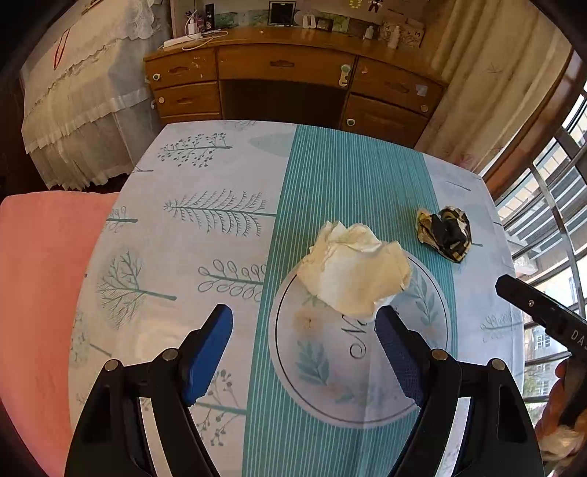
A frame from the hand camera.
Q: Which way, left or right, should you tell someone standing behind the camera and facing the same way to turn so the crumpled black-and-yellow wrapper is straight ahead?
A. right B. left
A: A
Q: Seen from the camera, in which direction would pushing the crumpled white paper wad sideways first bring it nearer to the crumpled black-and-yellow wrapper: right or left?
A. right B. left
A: A
